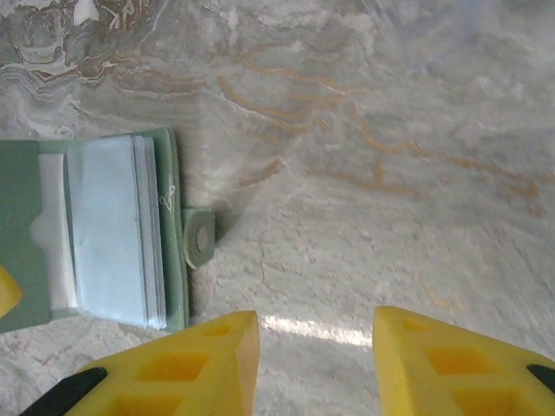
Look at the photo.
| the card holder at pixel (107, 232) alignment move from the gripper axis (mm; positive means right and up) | -105, -32 |
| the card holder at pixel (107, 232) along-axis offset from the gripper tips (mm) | 94 |
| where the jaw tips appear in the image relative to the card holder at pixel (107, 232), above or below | below |
